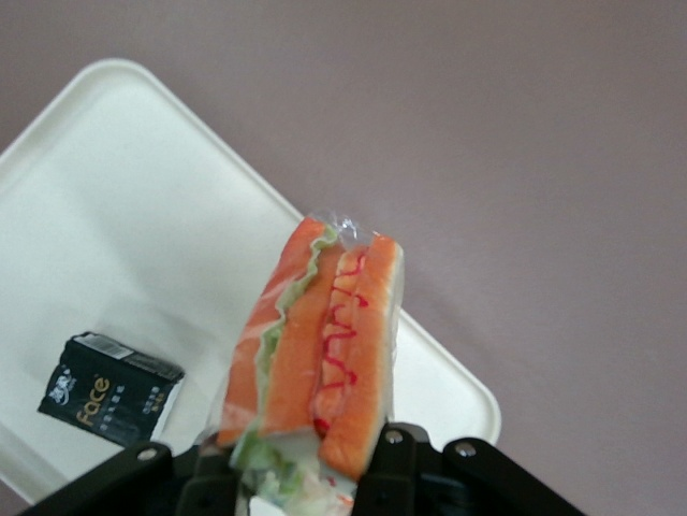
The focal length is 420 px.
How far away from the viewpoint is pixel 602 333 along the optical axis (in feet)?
1.008

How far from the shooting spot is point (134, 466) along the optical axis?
97 millimetres

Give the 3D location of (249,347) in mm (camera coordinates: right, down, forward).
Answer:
(-29, 26, 120)

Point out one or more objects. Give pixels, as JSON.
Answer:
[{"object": "clear-wrapped sandwich", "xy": [323, 345]}]

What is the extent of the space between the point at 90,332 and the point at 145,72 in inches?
7.26

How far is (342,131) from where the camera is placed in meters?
0.296

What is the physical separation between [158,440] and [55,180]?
19.6 centimetres

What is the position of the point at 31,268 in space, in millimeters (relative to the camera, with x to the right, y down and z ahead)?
(-221, 7, 286)

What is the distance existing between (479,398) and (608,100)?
240mm

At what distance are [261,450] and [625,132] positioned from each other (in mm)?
336

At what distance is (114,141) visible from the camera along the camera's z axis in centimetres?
28.7

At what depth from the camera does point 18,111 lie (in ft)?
0.938

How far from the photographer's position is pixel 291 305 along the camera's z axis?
12.9 centimetres

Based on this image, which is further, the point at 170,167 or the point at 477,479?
the point at 170,167

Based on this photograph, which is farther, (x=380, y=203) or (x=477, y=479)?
(x=380, y=203)

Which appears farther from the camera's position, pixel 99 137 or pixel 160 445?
pixel 99 137

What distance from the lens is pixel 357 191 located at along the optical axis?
0.297 m

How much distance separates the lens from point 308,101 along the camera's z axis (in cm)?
29.5
